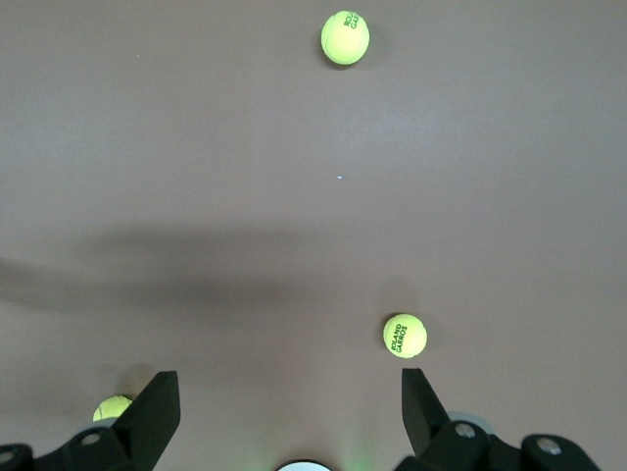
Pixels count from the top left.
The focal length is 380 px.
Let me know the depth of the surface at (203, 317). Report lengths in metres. It's roughly 0.653 metres from the lens.
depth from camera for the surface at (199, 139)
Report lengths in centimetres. Depth: 60.1 centimetres.
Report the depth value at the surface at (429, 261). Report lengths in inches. It's about 24.6 inches away.
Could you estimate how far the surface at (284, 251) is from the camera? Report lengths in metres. Depth: 0.628 metres.
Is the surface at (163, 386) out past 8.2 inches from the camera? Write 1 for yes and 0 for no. 0
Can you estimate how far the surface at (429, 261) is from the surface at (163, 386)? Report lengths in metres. About 0.541 metres.
